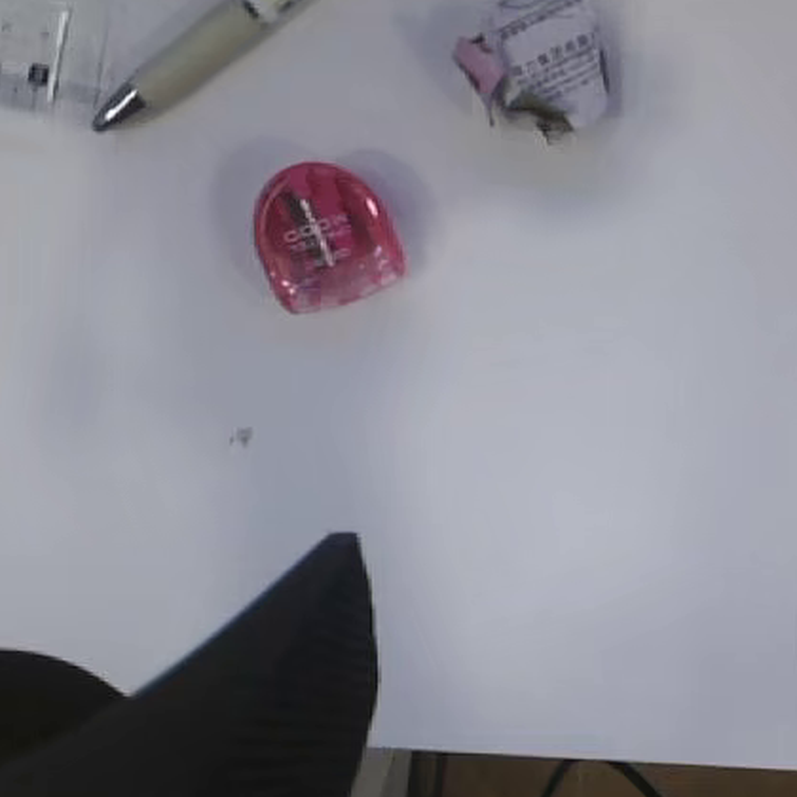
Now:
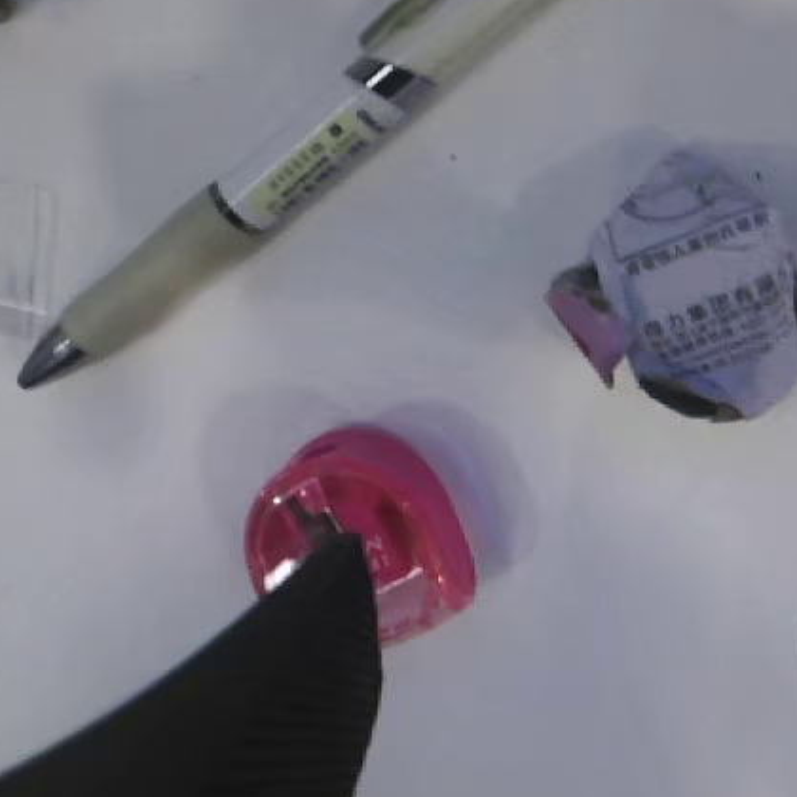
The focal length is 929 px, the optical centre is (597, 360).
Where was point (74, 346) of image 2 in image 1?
[138, 98]
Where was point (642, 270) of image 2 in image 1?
[510, 36]
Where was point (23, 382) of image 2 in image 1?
[97, 126]
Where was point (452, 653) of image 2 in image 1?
[391, 328]
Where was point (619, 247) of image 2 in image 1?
[496, 24]
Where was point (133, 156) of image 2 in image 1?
out of view
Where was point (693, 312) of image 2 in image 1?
[541, 59]
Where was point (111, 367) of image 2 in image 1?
[156, 123]
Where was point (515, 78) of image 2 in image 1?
out of view
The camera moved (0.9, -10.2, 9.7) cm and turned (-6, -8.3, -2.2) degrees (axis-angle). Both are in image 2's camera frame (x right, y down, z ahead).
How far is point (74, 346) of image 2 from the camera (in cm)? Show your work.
Same point in image 1: (138, 98)
Lens distortion: small
With the camera's turn undone = (138, 98) rotated by (6, 8.3, 2.2) degrees = (294, -7)
Disparity in y = -7 - 346 = -353 px
Pixels from centre = -7 - 360 = -367 px
Depth = (focal length × move down - pixels from centre × move ahead) / disparity = (929 × (-10.2) - (-367) × 9.7) / (-353) = (-9475.8 - (-3559.9)) / (-353) = -5915.9 / (-353) = 16.8 cm
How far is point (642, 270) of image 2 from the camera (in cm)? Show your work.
Same point in image 1: (510, 36)
Lens distortion: small
With the camera's turn undone = (510, 36) rotated by (6, 8.3, 2.2) degrees = (659, -78)
Disparity in y = -78 - 270 = -348 px
Pixels from centre = -78 - 360 = -438 px
Depth = (focal length × move down - pixels from centre × move ahead) / disparity = (929 × (-10.2) - (-438) × 9.7) / (-348) = (-9475.8 - (-4248.6)) / (-348) = -5227.2 / (-348) = 15.0 cm
